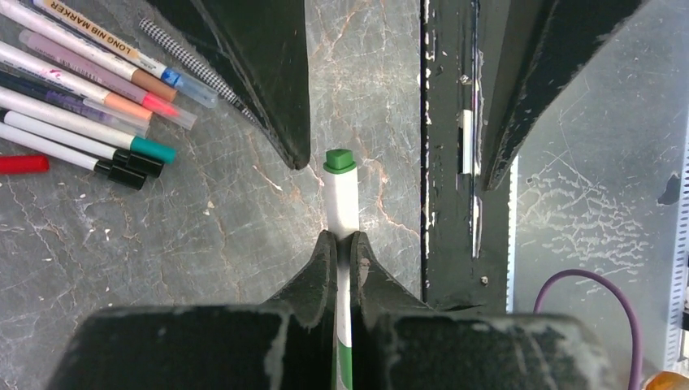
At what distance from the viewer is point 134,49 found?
25.7 cm

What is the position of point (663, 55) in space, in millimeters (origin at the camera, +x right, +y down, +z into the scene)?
(440, -197, 489)

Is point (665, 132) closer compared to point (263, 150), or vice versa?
point (263, 150)

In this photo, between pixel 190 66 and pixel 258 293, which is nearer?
pixel 190 66

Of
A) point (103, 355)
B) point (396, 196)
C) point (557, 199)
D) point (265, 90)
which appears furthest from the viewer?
point (557, 199)

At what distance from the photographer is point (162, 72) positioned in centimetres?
26.6

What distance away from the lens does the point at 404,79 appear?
352 millimetres

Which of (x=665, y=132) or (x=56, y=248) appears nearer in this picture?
(x=56, y=248)

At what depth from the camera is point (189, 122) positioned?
279 millimetres

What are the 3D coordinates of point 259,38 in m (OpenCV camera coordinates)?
(-0.025, -0.044, 0.097)

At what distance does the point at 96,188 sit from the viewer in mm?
268

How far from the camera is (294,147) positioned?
0.128 metres

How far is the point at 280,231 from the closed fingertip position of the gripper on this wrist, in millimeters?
186

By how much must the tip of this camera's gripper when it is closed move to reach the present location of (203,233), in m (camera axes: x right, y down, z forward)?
(-0.123, 0.013, 0.151)

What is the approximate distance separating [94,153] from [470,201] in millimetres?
356

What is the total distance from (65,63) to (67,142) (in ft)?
0.180

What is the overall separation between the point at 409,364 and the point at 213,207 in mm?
296

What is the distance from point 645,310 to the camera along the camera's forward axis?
21.47 inches

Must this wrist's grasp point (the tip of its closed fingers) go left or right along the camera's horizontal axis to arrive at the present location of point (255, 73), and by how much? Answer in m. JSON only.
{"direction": "left", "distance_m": 0.024}

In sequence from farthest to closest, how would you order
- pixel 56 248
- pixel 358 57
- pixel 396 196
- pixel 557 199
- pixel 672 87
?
pixel 672 87, pixel 557 199, pixel 396 196, pixel 358 57, pixel 56 248

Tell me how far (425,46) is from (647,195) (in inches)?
16.71

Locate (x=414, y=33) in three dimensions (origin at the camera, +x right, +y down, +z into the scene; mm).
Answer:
(65, -162, 350)

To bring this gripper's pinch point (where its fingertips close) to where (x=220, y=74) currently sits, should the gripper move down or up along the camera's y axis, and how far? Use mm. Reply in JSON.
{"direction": "up", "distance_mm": 52}

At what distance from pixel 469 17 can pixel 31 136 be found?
399mm

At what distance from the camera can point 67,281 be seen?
0.268m

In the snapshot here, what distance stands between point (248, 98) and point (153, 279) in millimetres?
249

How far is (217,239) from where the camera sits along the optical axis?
0.304 meters
